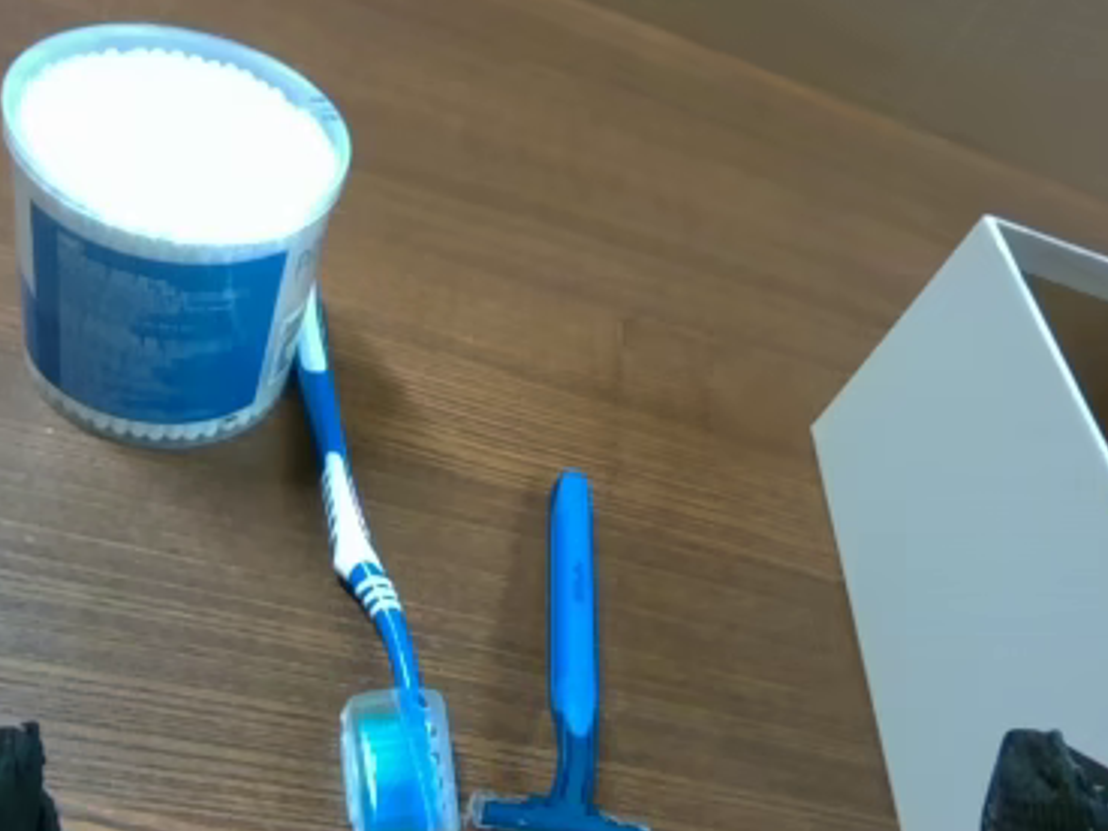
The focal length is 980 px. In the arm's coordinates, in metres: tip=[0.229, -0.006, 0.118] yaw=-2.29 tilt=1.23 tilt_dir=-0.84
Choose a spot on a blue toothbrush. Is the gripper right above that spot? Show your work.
Blue toothbrush: at (395, 748)
Spot straight below the gripper: below the picture
Offset right in the picture ≈ 0.013 m
Offset up in the picture ≈ 0.061 m
Picture right, in the arm's axes = (cos(yaw), sin(yaw)) = (cos(-2.29), sin(-2.29)) = (-0.659, -0.752)
Picture up, in the arm's axes = (-sin(yaw), cos(yaw)) = (0.752, -0.659)
Move = offset right × picture right + offset up × picture up = 0.013 × (-0.659, -0.752) + 0.061 × (0.752, -0.659) = (0.037, -0.050) m
Goal = tip + move = (0.229, -0.006) + (0.037, -0.050) = (0.266, -0.056) m
Distance to move = √(0.037² + (-0.050)²) = 0.062 m
Lined up (within 0.02 m)? 0.062 ≥ 0.02, so no
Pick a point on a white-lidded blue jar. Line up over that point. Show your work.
White-lidded blue jar: at (176, 143)
Spot straight below the gripper: below the picture
Offset right in the picture ≈ -0.068 m
Offset up in the picture ≈ 0.168 m
Picture right, in the arm's axes = (cos(yaw), sin(yaw)) = (cos(-2.29), sin(-2.29)) = (-0.659, -0.752)
Picture up, in the arm's axes = (-sin(yaw), cos(yaw)) = (0.752, -0.659)
Move = offset right × picture right + offset up × picture up = -0.068 × (-0.659, -0.752) + 0.168 × (0.752, -0.659) = (0.171, -0.060) m
Goal = tip + move = (0.229, -0.006) + (0.171, -0.060) = (0.400, -0.066) m
Distance to move = √(0.171² + (-0.060)²) = 0.181 m
Lined up before the move (within 0.02 m)? 0.181 ≥ 0.02, so no
